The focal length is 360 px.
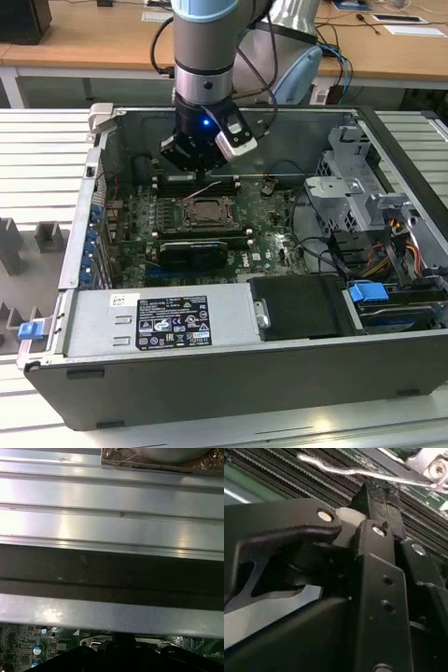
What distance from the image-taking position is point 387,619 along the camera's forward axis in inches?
3.12

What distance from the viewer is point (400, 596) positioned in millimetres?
89

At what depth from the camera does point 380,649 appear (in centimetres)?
7.0

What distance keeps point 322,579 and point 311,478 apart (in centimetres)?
8.2

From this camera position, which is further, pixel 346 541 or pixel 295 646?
pixel 346 541

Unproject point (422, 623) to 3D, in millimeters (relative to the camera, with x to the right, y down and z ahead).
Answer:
(23, 17, 97)

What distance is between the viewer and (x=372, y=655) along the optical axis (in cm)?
6.8

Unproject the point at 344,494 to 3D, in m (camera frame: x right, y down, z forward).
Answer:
(0.005, -0.033, 0.183)

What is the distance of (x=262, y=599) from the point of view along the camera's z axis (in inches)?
4.12

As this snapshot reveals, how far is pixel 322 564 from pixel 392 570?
23 mm

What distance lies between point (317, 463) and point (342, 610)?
0.345ft

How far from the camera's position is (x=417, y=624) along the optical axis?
9.5cm

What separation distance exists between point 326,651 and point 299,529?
38 mm

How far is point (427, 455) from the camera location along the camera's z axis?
6.30 inches

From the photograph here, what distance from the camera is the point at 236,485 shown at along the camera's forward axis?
184mm

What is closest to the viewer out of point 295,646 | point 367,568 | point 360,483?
point 295,646

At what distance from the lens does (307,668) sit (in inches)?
2.70

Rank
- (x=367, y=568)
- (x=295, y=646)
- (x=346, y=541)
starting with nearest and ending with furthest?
(x=295, y=646) < (x=367, y=568) < (x=346, y=541)

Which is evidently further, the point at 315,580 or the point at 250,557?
the point at 315,580

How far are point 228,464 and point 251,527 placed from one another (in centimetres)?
9.9

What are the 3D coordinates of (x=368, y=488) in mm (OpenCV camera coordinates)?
(13, -29, 147)

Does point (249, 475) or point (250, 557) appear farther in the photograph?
point (249, 475)
